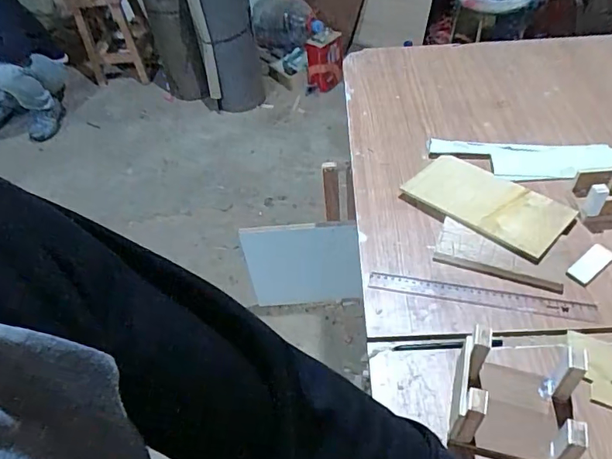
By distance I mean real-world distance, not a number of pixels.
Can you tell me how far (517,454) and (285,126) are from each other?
2013mm

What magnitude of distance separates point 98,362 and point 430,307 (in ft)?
1.63

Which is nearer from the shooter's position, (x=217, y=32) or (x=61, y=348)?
(x=61, y=348)

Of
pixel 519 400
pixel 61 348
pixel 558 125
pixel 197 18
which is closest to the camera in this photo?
pixel 61 348

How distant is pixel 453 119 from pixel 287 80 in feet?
5.81

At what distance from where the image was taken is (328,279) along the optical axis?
150.2 cm

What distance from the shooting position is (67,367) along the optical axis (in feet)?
0.71

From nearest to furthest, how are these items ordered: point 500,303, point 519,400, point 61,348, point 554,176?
point 61,348
point 519,400
point 500,303
point 554,176

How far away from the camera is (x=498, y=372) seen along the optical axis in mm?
565

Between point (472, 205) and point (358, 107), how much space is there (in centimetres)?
37.3

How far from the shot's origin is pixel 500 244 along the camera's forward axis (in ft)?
2.27

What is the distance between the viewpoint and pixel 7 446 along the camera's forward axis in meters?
0.21

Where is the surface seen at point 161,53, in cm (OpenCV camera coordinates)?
(-75.8, -92.8, 258.9)

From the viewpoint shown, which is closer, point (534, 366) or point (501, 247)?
point (534, 366)

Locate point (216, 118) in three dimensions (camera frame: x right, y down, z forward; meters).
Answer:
(-0.447, -0.555, 2.455)

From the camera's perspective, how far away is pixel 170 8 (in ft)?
7.53

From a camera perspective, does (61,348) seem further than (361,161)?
No

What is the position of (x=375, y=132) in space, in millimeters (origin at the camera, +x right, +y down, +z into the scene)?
(133, -184, 920)

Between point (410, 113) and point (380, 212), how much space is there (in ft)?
0.96

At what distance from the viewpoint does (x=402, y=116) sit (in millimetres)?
958

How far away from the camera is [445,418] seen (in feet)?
1.82

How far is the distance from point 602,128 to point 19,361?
1019mm

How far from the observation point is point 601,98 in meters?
0.95
